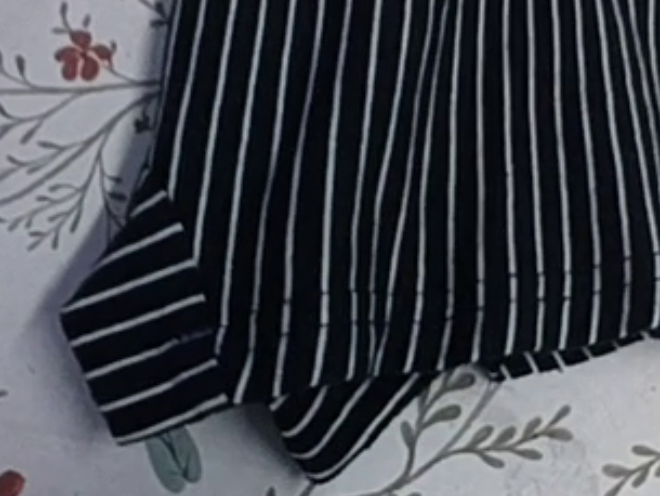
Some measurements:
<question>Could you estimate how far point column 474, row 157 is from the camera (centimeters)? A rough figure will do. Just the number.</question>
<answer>16</answer>
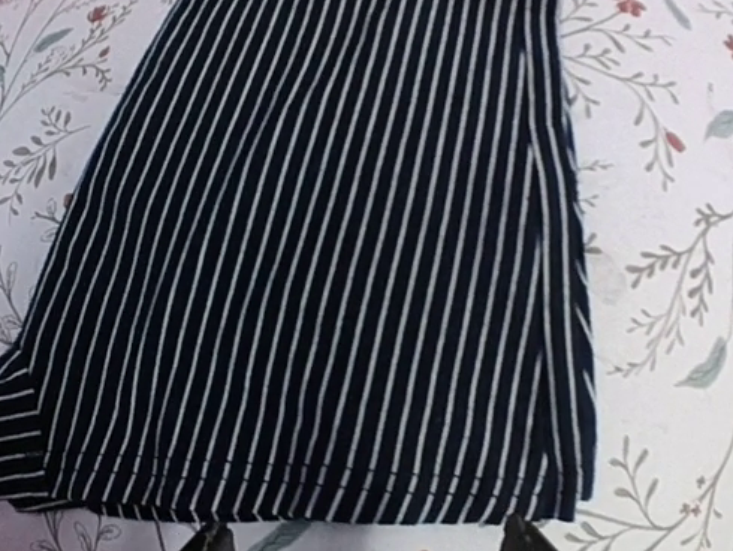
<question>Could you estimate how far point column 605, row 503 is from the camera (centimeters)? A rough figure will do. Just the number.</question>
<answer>14</answer>
